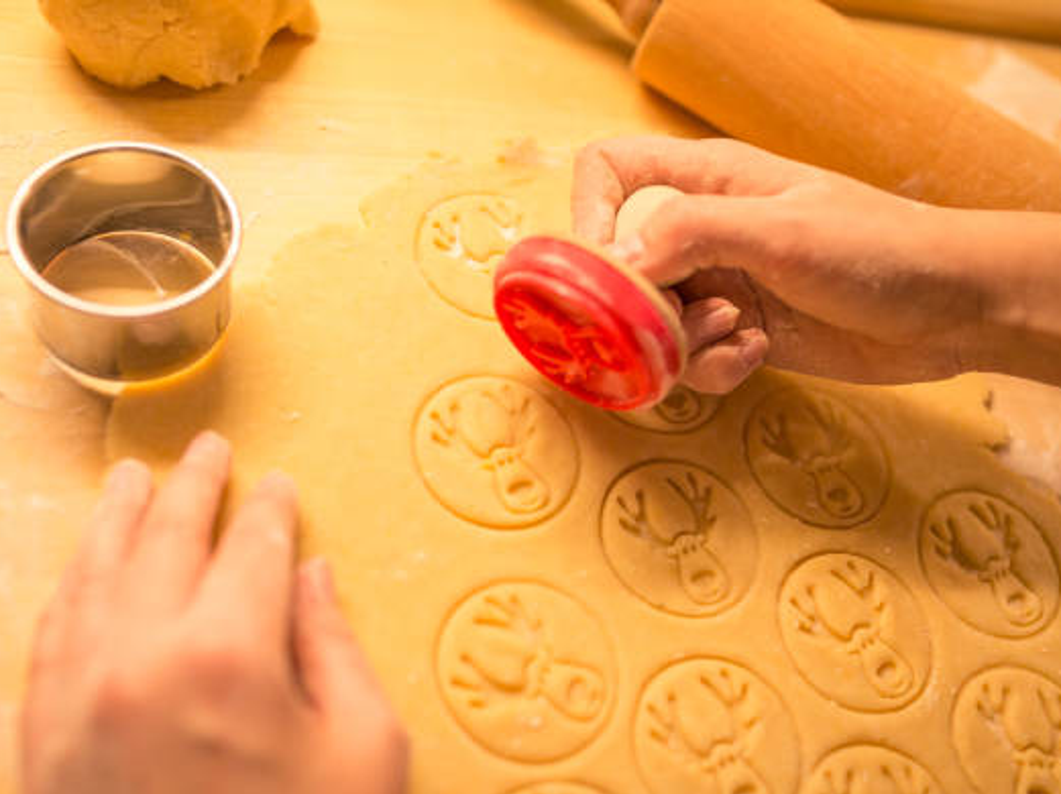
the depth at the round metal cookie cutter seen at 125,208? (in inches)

17.3 inches.

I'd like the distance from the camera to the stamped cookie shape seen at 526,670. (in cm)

39.9 centimeters.

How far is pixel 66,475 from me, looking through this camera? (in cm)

40.5 centimeters.

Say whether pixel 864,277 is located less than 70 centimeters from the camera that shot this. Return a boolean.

True

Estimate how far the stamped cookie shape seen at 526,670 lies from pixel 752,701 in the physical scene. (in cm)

7.4 centimeters.

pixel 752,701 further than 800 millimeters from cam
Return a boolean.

False

